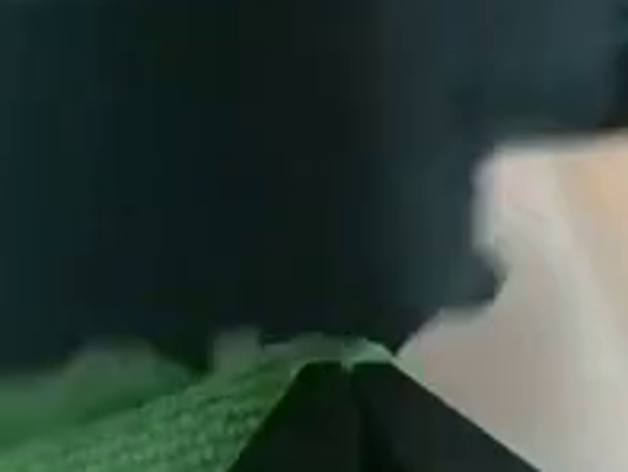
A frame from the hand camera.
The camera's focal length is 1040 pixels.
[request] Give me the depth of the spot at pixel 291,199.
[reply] 7.9 centimetres
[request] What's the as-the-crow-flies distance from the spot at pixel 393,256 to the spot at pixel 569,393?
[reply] 13.7 centimetres
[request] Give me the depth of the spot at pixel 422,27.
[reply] 7.4 centimetres
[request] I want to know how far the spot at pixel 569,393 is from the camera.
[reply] 21.0 centimetres
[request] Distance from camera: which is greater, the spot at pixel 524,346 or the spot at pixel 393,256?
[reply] The spot at pixel 524,346
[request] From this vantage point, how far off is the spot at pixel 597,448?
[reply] 20.5 centimetres
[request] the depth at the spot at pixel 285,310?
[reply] 8.3 centimetres
